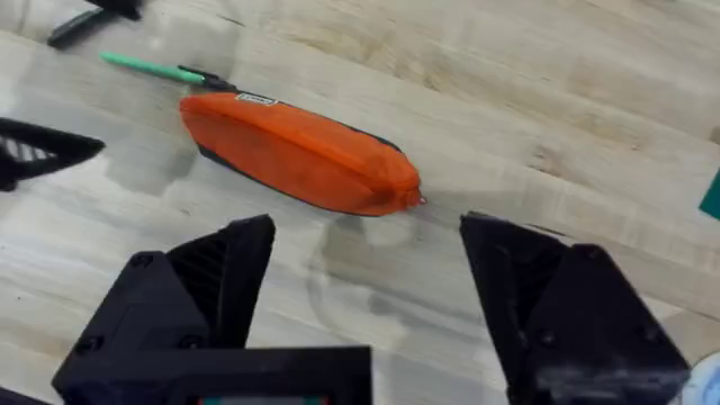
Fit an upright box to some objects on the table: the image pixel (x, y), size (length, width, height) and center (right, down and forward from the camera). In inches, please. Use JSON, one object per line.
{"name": "orange pencil case", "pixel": [323, 162], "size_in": [9.0, 3.1, 3.8], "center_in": [-2.2, -1.7, 15.5]}

